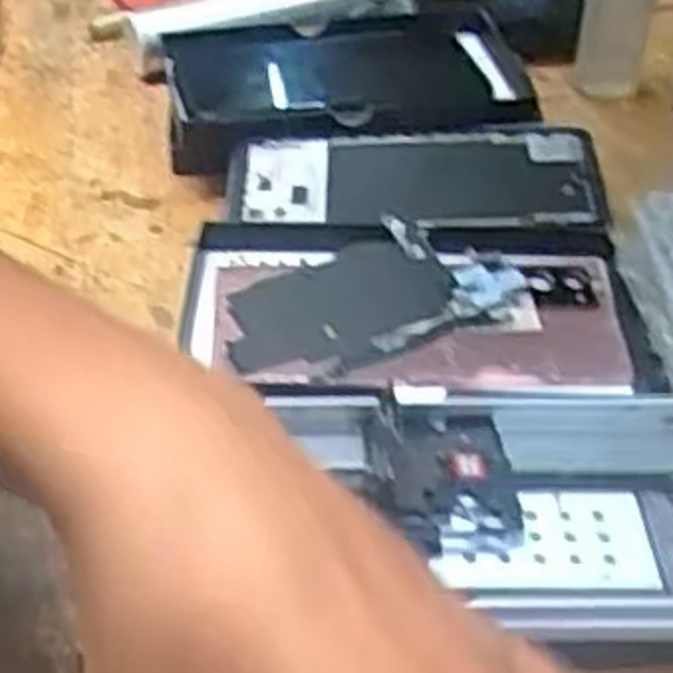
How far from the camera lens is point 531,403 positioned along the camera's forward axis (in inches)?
15.69

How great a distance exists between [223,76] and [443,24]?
0.415 feet

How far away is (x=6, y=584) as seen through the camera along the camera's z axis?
367 mm

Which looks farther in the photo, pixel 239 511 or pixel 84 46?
pixel 84 46

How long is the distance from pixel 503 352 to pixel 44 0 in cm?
42.9

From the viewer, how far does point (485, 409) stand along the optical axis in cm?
39.4

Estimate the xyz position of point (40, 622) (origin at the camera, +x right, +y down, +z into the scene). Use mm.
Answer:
(-98, 95, 356)

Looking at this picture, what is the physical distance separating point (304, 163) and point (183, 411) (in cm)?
31.5

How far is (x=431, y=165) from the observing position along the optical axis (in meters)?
0.522

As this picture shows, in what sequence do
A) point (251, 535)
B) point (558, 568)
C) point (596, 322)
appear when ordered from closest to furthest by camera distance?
1. point (251, 535)
2. point (558, 568)
3. point (596, 322)

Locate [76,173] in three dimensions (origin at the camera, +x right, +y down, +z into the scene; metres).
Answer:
(-0.130, -0.080, 0.565)

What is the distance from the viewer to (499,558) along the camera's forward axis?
1.128 feet

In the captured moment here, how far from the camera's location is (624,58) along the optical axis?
63.0 centimetres

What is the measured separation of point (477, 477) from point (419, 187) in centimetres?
19.3

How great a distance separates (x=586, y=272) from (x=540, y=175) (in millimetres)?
61

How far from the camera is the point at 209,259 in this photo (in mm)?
479

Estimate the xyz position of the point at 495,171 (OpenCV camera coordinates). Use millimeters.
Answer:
(71, -72, 509)

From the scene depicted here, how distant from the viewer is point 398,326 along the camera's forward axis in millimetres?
439

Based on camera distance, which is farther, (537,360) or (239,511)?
(537,360)

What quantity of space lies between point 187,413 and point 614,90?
466 millimetres

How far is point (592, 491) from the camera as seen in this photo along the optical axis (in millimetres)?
367

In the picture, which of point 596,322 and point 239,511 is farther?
point 596,322

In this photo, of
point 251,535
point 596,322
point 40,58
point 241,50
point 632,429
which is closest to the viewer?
point 251,535
